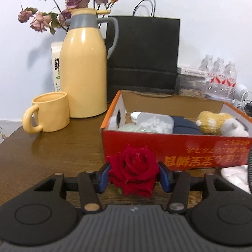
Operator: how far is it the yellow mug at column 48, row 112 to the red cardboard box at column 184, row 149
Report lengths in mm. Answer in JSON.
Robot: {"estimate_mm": 287}
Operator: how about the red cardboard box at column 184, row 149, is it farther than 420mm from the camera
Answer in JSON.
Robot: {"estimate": false}
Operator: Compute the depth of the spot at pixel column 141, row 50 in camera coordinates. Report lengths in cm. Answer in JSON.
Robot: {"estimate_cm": 44}
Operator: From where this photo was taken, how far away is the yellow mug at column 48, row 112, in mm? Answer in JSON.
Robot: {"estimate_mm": 297}
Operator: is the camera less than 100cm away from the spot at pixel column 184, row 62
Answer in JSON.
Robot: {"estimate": true}
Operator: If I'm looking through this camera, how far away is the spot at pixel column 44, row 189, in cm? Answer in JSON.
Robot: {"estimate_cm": 8}
